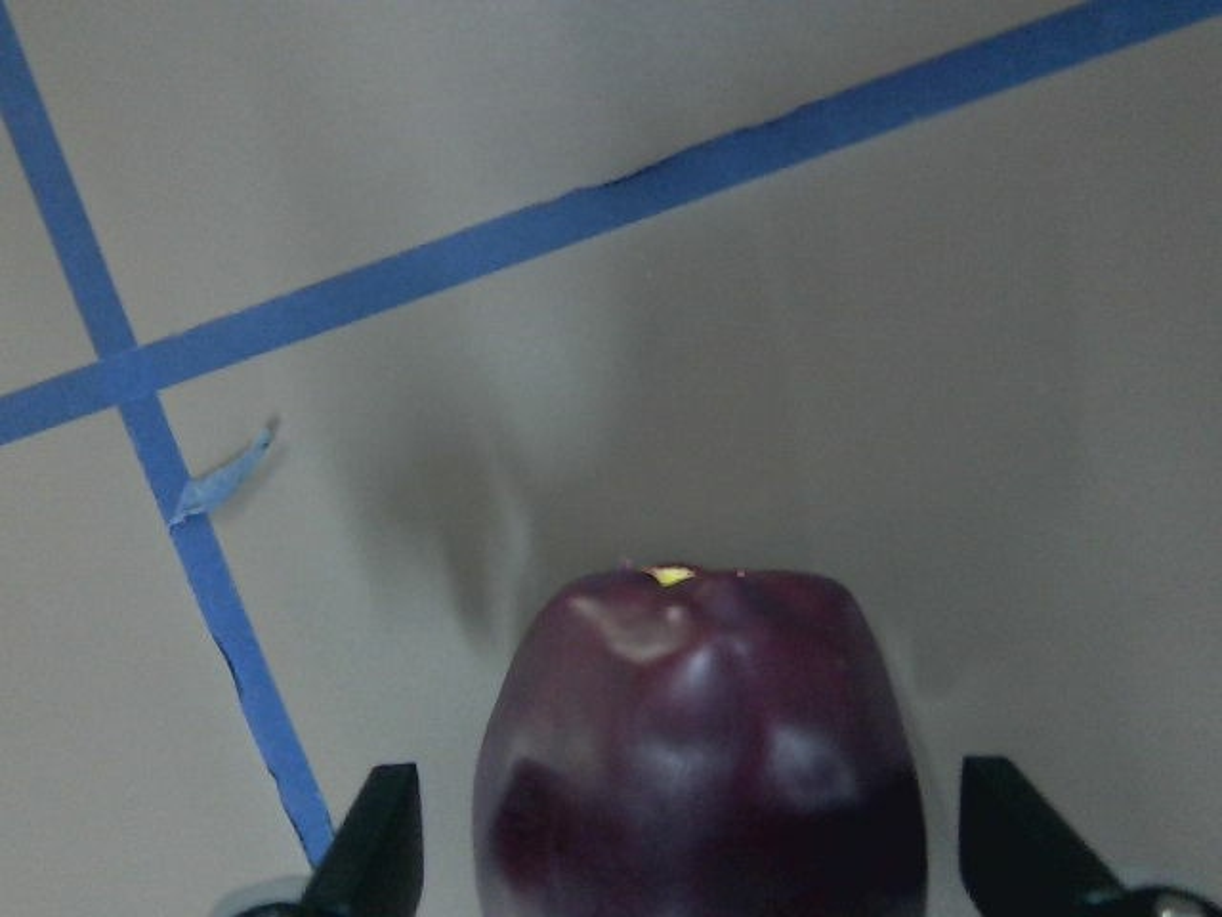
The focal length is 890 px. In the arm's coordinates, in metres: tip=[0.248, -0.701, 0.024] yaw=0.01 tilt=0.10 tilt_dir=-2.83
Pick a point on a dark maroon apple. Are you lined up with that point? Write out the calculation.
Dark maroon apple: at (697, 746)
Spot straight below the gripper: (684, 779)
Error right in the picture: about 0.002 m
Error up in the picture: about 0.014 m
Picture right, in the arm's axes = (cos(yaw), sin(yaw)) = (cos(0.01), sin(0.01)) = (1.000, 0.010)
Picture up, in the arm's axes = (-sin(yaw), cos(yaw)) = (-0.010, 1.000)
Move = error right * picture right + error up * picture up = 0.002 * (1.000, 0.010) + 0.014 * (-0.010, 1.000) = (0.002, 0.014) m
Goal = tip + move = (0.248, -0.701) + (0.002, 0.014) = (0.250, -0.687) m
Distance to move = sqrt(0.002^2 + 0.014^2) = 0.014 m
Lined up (within 0.02 m)? 0.014 < 0.02, so yes
